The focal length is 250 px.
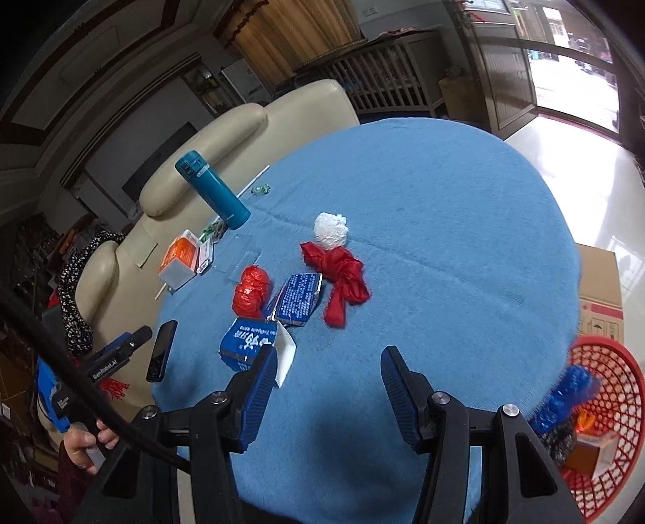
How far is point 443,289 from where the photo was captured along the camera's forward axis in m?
0.239

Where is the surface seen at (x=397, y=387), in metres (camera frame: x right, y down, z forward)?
(0.029, 0.043, 0.093)

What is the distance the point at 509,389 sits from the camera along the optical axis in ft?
0.501

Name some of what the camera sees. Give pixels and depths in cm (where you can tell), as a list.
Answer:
- red wrapper [252, 292]: 32.0 cm
- blue packets [258, 343]

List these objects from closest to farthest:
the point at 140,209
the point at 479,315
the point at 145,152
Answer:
the point at 479,315 → the point at 140,209 → the point at 145,152

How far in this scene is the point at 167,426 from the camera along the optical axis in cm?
6.3

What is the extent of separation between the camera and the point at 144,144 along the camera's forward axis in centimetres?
283.0

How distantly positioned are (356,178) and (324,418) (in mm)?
409

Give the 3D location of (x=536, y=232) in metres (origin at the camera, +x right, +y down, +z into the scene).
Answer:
(0.249, -0.061, 0.211)

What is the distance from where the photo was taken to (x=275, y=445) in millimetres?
222

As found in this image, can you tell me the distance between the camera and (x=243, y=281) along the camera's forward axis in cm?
33.2

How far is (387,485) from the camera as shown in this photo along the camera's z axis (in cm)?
15.4

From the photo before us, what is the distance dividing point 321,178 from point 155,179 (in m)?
0.553

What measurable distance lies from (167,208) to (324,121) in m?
0.645

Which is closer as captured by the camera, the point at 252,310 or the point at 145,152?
the point at 252,310

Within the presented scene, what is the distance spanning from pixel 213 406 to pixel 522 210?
362mm

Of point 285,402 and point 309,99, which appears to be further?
point 309,99

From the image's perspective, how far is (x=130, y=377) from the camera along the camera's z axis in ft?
2.280
